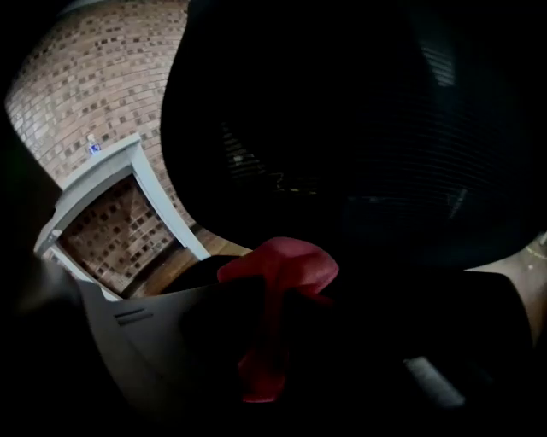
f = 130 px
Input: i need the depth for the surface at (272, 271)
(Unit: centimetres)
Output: 10.3 centimetres
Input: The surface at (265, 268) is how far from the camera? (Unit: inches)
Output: 4.1 inches
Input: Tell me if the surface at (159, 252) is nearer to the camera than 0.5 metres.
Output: no
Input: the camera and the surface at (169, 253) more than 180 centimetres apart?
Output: no
